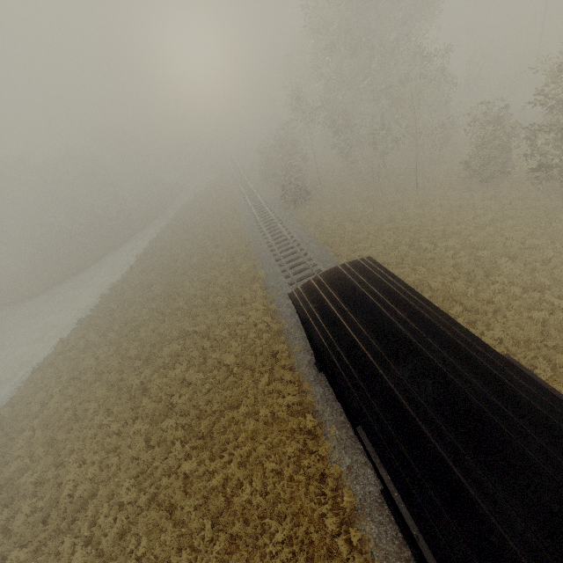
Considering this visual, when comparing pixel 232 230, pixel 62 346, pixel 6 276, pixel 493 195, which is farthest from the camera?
pixel 6 276

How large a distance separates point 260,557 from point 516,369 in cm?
960

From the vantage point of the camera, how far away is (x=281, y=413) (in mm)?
12633

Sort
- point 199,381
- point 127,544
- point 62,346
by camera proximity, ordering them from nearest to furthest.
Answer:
point 127,544 < point 199,381 < point 62,346

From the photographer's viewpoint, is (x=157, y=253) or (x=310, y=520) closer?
(x=310, y=520)

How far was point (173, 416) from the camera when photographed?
1420cm

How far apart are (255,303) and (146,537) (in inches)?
484

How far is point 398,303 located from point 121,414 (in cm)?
1560

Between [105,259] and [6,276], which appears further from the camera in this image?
[6,276]

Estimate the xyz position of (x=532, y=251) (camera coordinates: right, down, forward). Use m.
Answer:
(13.63, -1.65, 15.27)

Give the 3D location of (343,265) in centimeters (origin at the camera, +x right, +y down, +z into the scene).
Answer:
(232, -61, 1052)

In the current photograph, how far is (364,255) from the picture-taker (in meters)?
20.1

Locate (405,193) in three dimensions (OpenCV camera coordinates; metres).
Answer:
(11.32, -8.02, 25.78)

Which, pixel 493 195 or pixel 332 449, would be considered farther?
pixel 493 195

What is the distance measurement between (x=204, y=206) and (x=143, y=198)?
2773 centimetres

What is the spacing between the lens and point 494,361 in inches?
238

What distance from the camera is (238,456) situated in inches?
464

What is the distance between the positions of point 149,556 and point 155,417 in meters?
5.74
